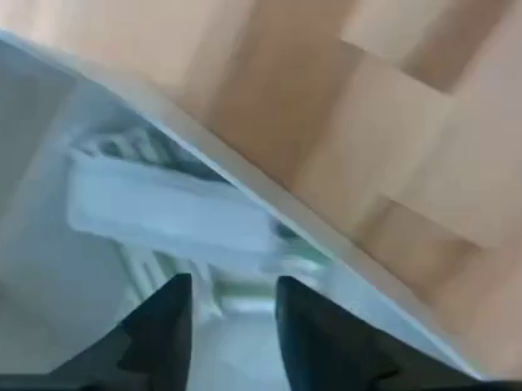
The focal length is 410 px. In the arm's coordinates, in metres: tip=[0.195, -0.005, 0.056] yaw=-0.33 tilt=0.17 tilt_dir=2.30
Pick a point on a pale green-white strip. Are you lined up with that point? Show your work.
Pale green-white strip: pixel (164, 214)
Going straight down, the gripper lands at: (250, 241)
Gap right in the picture ≈ -0.034 m
Gap up in the picture ≈ 0.010 m
Picture right, in the arm's axes = (cos(yaw), sin(yaw)) = (cos(-0.33), sin(-0.33)) = (0.946, -0.324)
Picture up, in the arm's axes = (-sin(yaw), cos(yaw)) = (0.324, 0.946)
Move = gap right × picture right + gap up × picture up = -0.034 × (0.946, -0.324) + 0.010 × (0.324, 0.946) = (-0.029, 0.020) m
New position = tip + move = (0.195, -0.005) + (-0.029, 0.020) = (0.166, 0.015) m
Distance to move = √((-0.029)² + 0.020²) = 0.035 m
Lined up (within 0.02 m)? 0.035 ≥ 0.02, so no
